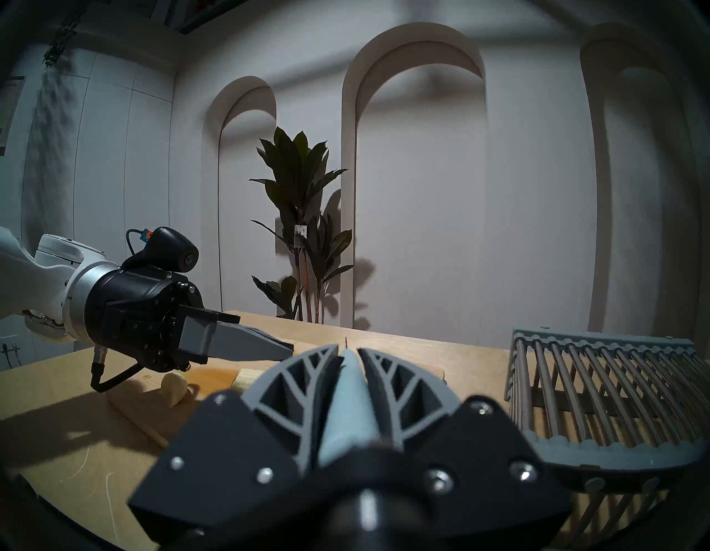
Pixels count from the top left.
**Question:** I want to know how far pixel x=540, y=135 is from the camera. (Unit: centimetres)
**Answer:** Approx. 111.7 centimetres

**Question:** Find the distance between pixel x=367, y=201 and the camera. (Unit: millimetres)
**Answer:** Approx. 1720 millimetres

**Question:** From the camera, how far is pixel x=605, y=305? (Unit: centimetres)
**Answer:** Approx. 120.6 centimetres

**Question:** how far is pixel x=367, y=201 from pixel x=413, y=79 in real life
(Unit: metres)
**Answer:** Approx. 0.796 metres

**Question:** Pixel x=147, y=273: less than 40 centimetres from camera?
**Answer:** Yep

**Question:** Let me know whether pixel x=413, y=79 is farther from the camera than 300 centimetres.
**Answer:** Nope

